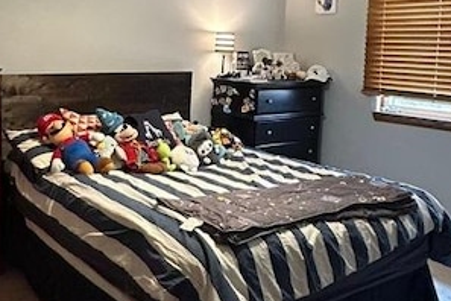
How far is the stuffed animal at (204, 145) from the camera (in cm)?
365.6
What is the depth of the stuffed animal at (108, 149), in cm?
328.1
